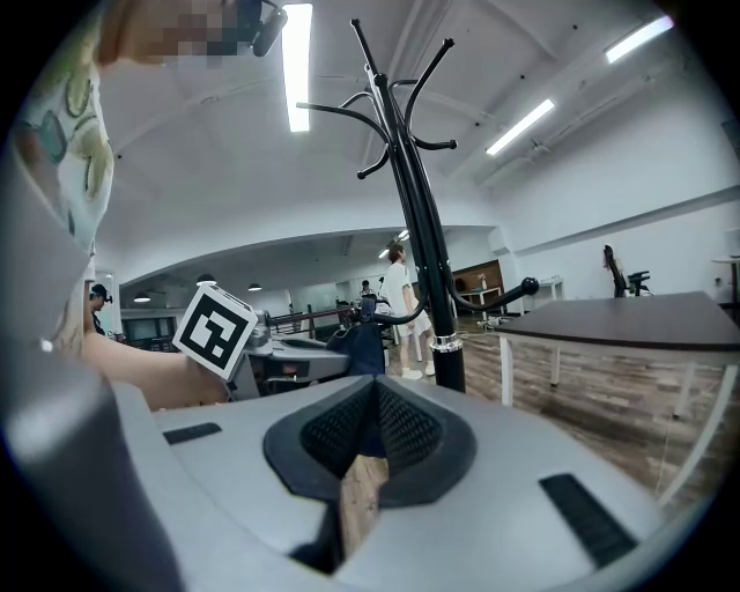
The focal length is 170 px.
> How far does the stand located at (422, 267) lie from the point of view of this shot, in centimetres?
26.6 cm
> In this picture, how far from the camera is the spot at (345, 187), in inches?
96.7 in
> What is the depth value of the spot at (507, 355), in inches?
34.0 in
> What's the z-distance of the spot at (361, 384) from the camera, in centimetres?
9.4 cm
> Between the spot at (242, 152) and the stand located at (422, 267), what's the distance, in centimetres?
317.8 cm
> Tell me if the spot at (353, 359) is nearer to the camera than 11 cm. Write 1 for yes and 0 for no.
0
